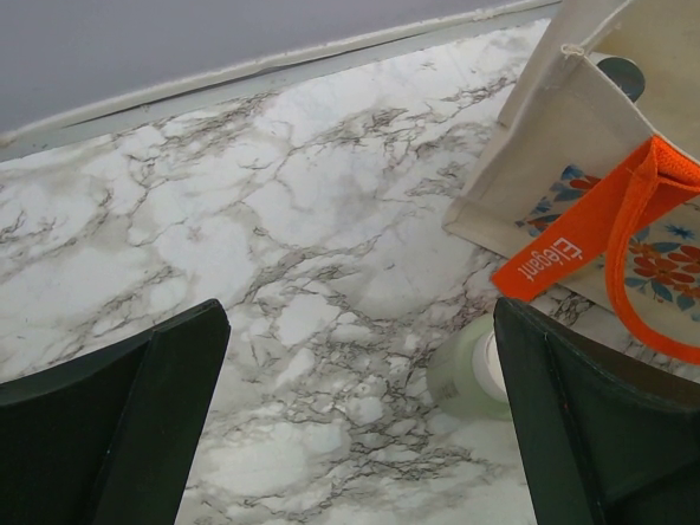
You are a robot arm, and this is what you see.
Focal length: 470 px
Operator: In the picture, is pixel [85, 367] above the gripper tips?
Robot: no
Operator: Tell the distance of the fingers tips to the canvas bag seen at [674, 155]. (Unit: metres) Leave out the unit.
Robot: 0.168
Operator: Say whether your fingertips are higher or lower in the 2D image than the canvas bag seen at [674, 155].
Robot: lower
